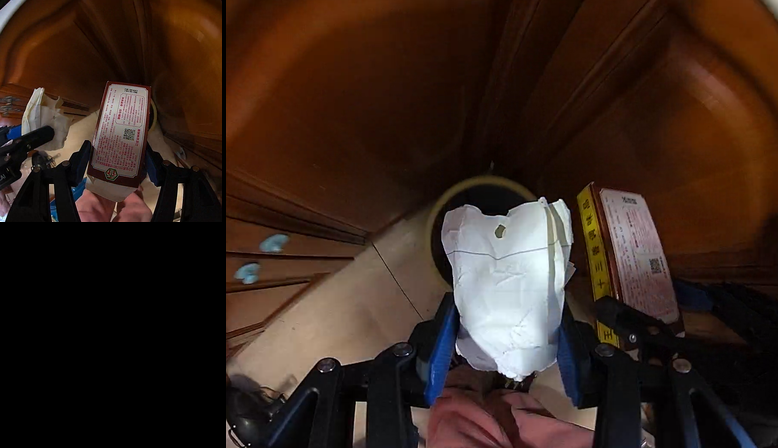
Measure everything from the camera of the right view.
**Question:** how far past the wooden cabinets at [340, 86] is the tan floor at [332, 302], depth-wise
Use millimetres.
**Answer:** 491 mm

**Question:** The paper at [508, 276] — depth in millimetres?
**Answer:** 103 mm

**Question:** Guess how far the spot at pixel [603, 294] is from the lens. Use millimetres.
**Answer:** 164 mm

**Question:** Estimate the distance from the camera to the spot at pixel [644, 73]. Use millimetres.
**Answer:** 173 mm

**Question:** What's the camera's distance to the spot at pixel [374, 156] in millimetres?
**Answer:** 238 mm

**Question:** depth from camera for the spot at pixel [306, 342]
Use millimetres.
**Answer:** 570 mm

